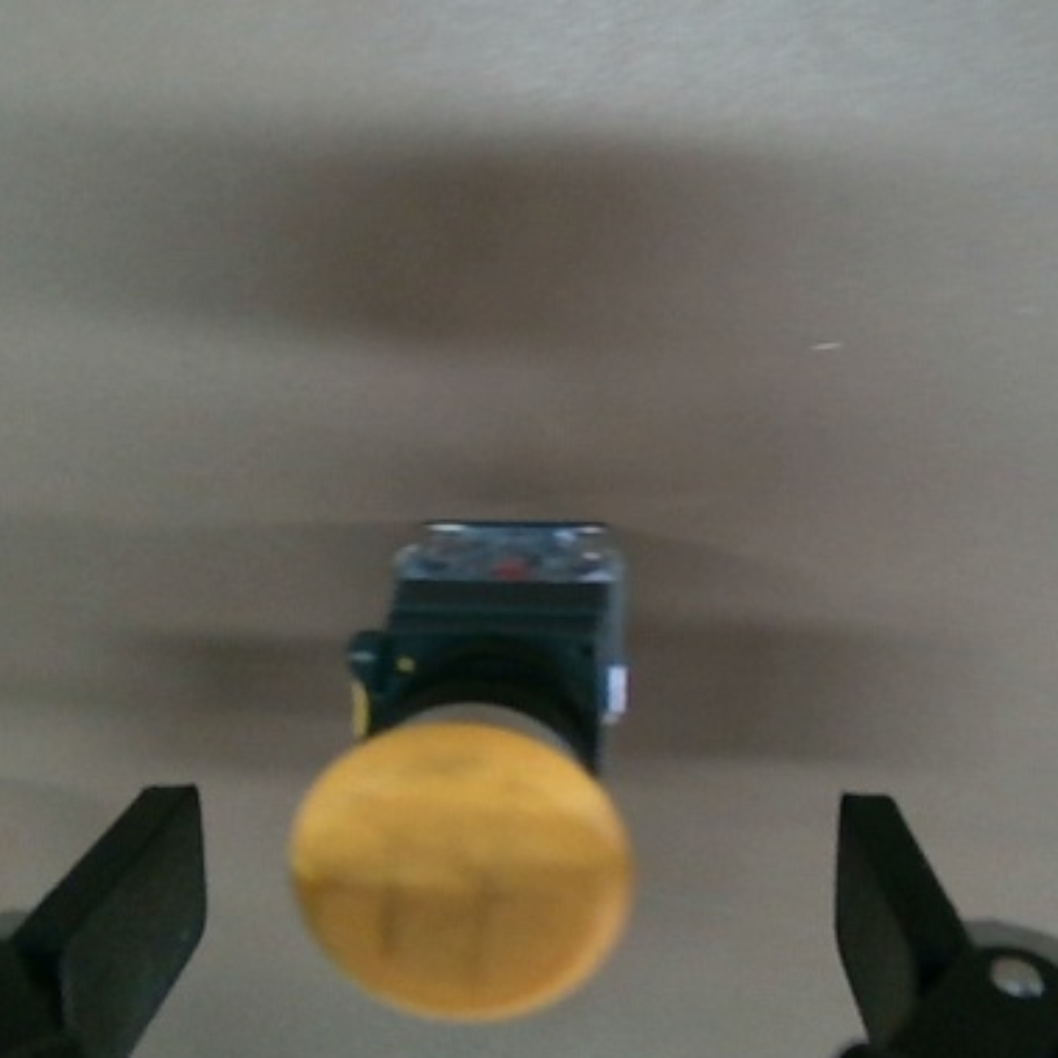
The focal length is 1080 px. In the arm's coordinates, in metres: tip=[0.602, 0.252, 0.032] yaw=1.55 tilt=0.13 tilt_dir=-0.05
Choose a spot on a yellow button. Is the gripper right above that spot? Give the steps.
Yellow button: at (459, 863)
Where the gripper would land: (530, 821)
Error right in the picture ≈ -0.005 m
Error up in the picture ≈ 0.023 m (measured parallel to the ground, though from here the point appears below the landing spot)
Picture right, in the arm's axes = (cos(yaw), sin(yaw)) = (cos(1.55), sin(1.55)) = (0.021, 1.000)
Picture up, in the arm's axes = (-sin(yaw), cos(yaw)) = (-1.000, 0.021)
Move = error right · picture right + error up · picture up = -0.005 · (0.021, 1.000) + 0.023 · (-1.000, 0.021) = (-0.023, -0.005) m
Target = tip + move = (0.602, 0.252) + (-0.023, -0.005) = (0.579, 0.247) m
Length of the move = √((-0.023)² + (-0.005)²) = 0.024 m
Lined up (within 0.02 m)? 0.024 ≥ 0.02, so no
